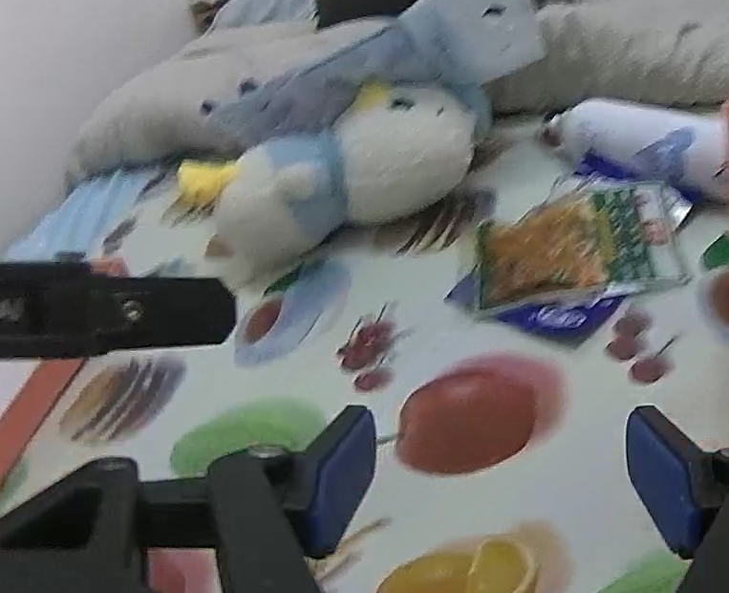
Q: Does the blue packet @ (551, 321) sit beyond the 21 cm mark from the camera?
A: yep
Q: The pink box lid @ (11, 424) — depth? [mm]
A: 496 mm
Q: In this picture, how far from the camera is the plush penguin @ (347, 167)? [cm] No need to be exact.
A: 55 cm
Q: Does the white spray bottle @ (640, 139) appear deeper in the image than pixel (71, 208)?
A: nope
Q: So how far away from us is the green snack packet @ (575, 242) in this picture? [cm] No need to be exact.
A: 47 cm
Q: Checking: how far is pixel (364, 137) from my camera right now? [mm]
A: 549 mm
